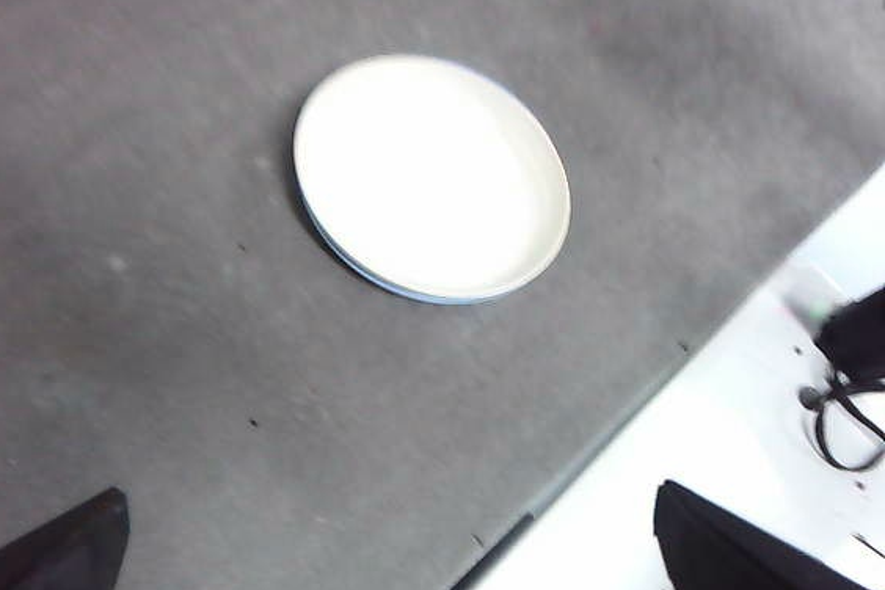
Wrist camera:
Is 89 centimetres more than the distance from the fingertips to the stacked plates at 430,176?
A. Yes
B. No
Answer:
A
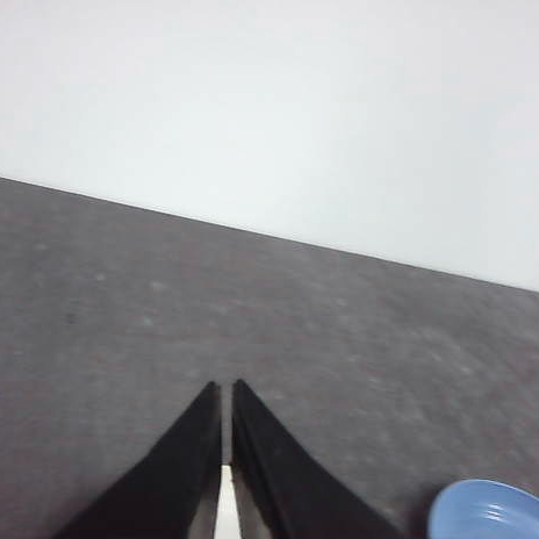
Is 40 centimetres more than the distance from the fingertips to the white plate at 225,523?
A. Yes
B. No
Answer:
A
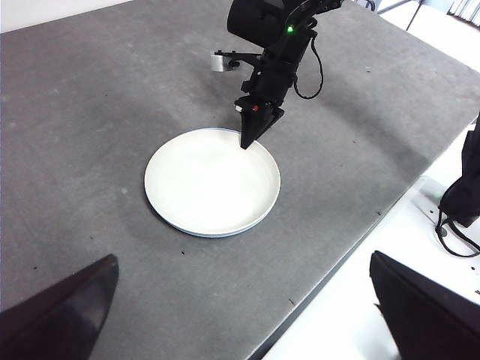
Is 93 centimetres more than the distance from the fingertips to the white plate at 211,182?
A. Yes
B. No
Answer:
A
